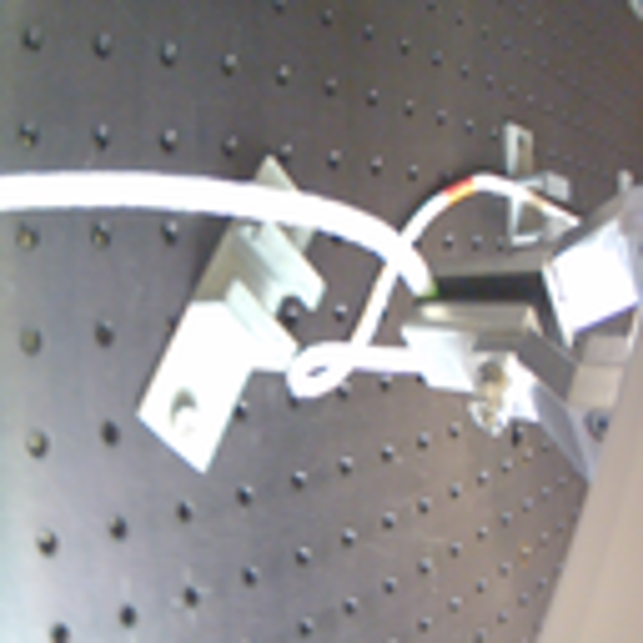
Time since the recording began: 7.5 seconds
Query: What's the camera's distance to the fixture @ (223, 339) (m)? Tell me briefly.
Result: 0.183 m.
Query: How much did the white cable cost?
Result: I can't tell its price from the photo.
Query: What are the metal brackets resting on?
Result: A dark board with holes.
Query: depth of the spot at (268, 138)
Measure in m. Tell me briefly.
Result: Estimated at 0.203 m.
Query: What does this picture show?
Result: It shows metal brackets, a metal assembly and white cables on a dark board covered with a grid of holes.
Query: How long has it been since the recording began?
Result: 7.5 seconds
